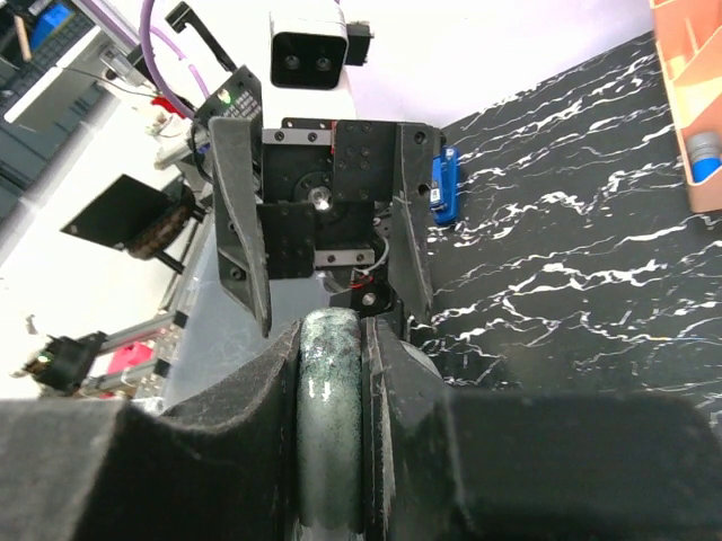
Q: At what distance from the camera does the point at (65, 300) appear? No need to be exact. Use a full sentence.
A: From the look of it, the point at (65, 300) is 2135 millimeters from the camera.
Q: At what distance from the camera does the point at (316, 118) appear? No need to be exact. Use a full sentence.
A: From the look of it, the point at (316, 118) is 275 millimeters from the camera.
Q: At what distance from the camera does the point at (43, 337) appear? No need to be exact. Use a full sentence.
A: From the look of it, the point at (43, 337) is 941 millimeters from the camera.
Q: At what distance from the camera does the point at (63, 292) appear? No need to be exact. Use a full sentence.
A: From the look of it, the point at (63, 292) is 2134 millimeters from the camera.
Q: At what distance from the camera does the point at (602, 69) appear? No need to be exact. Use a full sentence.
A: From the look of it, the point at (602, 69) is 630 millimeters from the camera.
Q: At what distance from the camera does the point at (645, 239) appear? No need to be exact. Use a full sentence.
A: From the look of it, the point at (645, 239) is 458 millimeters from the camera.
